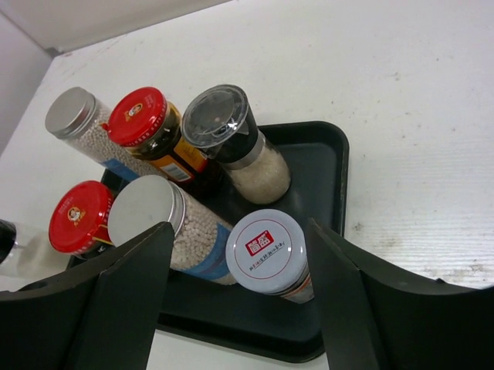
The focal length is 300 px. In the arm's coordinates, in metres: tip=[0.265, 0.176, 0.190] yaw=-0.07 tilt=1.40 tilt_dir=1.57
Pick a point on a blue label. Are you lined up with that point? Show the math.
Blue label: pixel (213, 267)
Spot straight below the gripper: (285, 265)
Offset right in the picture ~ -0.069 m
Offset up in the picture ~ 0.011 m
Picture right, in the arm's axes = (cos(yaw), sin(yaw)) = (cos(-0.07), sin(-0.07)) = (0.998, -0.070)
Picture up, in the arm's axes = (-sin(yaw), cos(yaw)) = (0.070, 0.998)
Move = offset right * picture right + offset up * picture up = -0.069 * (0.998, -0.070) + 0.011 * (0.070, 0.998) = (-0.068, 0.016) m
Target = tip + move = (0.265, 0.176) + (-0.068, 0.016) = (0.197, 0.192) m
Distance to move = sqrt((-0.068)**2 + 0.016**2) = 0.070 m
Lined up (within 0.02 m)? 0.070 >= 0.02, so no
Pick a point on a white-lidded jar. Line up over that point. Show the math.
White-lidded jar: pixel (266, 252)
Spot straight below the gripper: (285, 265)
Offset right in the picture ~ -0.013 m
Offset up in the picture ~ 0.011 m
Picture right, in the arm's axes = (cos(yaw), sin(yaw)) = (cos(-0.07), sin(-0.07)) = (0.998, -0.070)
Picture up, in the arm's axes = (-sin(yaw), cos(yaw)) = (0.070, 0.998)
Move = offset right * picture right + offset up * picture up = -0.013 * (0.998, -0.070) + 0.011 * (0.070, 0.998) = (-0.012, 0.012) m
Target = tip + move = (0.265, 0.176) + (-0.012, 0.012) = (0.253, 0.188) m
Distance to move = sqrt((-0.012)**2 + 0.012**2) = 0.017 m
Already lined up (within 0.02 m)? 0.017 < 0.02, so yes
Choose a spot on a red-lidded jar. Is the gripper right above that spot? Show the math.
Red-lidded jar: pixel (144, 122)
Spot straight below the gripper: (285, 265)
Offset right in the picture ~ -0.106 m
Offset up in the picture ~ 0.129 m
Picture right, in the arm's axes = (cos(yaw), sin(yaw)) = (cos(-0.07), sin(-0.07)) = (0.998, -0.070)
Picture up, in the arm's axes = (-sin(yaw), cos(yaw)) = (0.070, 0.998)
Move = offset right * picture right + offset up * picture up = -0.106 * (0.998, -0.070) + 0.129 * (0.070, 0.998) = (-0.097, 0.136) m
Target = tip + move = (0.265, 0.176) + (-0.097, 0.136) = (0.168, 0.312) m
Distance to move = sqrt((-0.097)**2 + 0.136**2) = 0.167 m
Lined up (within 0.02 m)? 0.167 >= 0.02, so no
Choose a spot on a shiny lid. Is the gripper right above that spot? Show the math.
Shiny lid: pixel (69, 115)
Spot straight below the gripper: (285, 265)
Offset right in the picture ~ -0.194 m
Offset up in the picture ~ 0.158 m
Picture right, in the arm's axes = (cos(yaw), sin(yaw)) = (cos(-0.07), sin(-0.07)) = (0.998, -0.070)
Picture up, in the arm's axes = (-sin(yaw), cos(yaw)) = (0.070, 0.998)
Move = offset right * picture right + offset up * picture up = -0.194 * (0.998, -0.070) + 0.158 * (0.070, 0.998) = (-0.183, 0.171) m
Target = tip + move = (0.265, 0.176) + (-0.183, 0.171) = (0.082, 0.347) m
Distance to move = sqrt((-0.183)**2 + 0.171**2) = 0.250 m
Lined up (within 0.02 m)? 0.250 >= 0.02, so no
